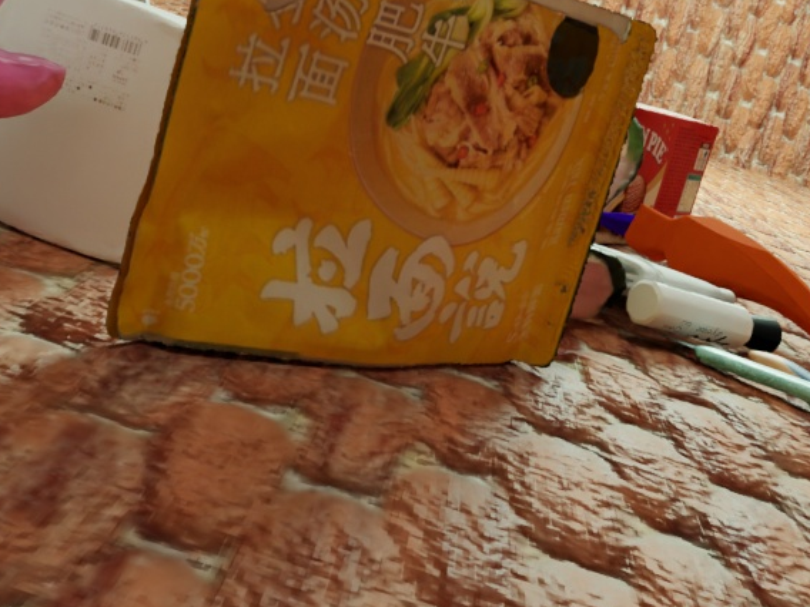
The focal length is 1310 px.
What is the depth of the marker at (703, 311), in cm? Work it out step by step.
Edges: (625, 298), (781, 341)
Physical span across the line of sight ≈ 9.1 cm
Span in the image = √((781 - 625)² + (341 - 298)²) = 162 px
Distance from the camera = focal length × physical span / span in the image = 1310 × 9.1 / 162 = 73.6 cm
